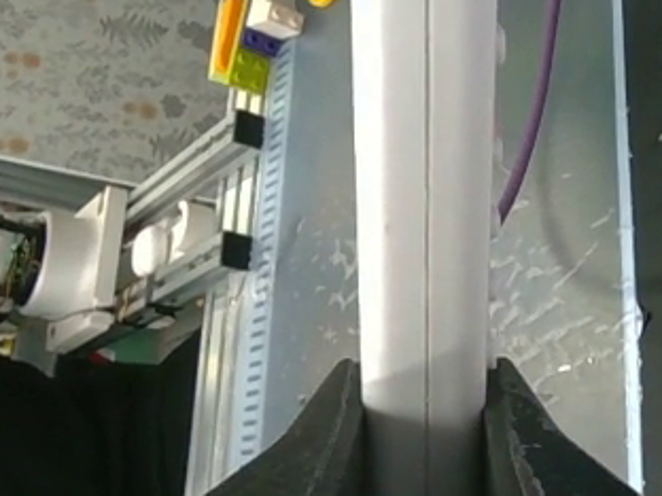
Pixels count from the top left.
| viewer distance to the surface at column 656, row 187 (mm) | 393 |
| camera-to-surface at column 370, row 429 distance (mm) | 119 |
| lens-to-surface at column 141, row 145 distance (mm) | 2176 |
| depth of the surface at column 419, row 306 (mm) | 111 |
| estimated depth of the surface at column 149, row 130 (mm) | 2188 |
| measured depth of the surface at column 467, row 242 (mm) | 110 |
